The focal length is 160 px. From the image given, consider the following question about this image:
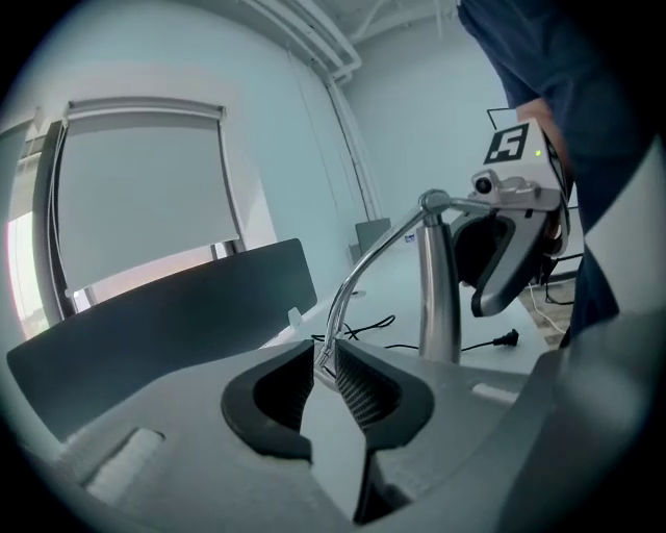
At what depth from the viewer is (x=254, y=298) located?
0.37 metres

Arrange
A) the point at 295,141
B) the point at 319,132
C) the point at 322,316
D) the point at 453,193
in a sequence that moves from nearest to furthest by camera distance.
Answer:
the point at 322,316
the point at 295,141
the point at 319,132
the point at 453,193

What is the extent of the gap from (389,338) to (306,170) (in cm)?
80.4

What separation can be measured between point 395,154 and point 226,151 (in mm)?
1437

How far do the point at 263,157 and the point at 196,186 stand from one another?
0.964ft

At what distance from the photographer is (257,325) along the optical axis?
363mm

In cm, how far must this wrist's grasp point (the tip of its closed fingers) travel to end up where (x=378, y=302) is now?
40.8

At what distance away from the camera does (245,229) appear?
605mm

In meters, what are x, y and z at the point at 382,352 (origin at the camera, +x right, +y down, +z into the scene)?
(0.030, 0.053, 0.085)

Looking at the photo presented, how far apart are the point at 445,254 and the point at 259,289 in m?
0.40

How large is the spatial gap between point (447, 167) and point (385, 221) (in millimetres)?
807

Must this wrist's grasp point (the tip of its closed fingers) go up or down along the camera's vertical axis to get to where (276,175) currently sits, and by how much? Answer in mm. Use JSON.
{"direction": "up", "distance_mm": 407}

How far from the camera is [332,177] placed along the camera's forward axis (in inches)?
37.00

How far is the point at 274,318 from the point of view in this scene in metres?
0.40

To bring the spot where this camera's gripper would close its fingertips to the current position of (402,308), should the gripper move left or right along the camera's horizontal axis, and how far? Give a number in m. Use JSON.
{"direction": "right", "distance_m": 0.188}

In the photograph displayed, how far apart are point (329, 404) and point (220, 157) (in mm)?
930

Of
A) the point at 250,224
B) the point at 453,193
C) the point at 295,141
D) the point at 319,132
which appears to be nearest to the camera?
the point at 250,224

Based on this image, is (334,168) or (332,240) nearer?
(332,240)

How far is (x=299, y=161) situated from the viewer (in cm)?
68.3

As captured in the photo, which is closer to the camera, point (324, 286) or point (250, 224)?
point (250, 224)

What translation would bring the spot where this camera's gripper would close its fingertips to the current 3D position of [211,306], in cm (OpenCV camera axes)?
(-26.7, 3.8, 17.4)

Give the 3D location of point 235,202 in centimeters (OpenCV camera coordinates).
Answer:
(-41.5, -26.8, 58.9)

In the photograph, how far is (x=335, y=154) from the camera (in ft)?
3.39

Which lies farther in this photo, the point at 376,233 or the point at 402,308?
the point at 376,233

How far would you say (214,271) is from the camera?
0.30m

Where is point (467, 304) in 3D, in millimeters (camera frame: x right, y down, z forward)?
(344, 102, 319)

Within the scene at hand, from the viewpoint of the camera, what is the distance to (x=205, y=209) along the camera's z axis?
1.635 ft
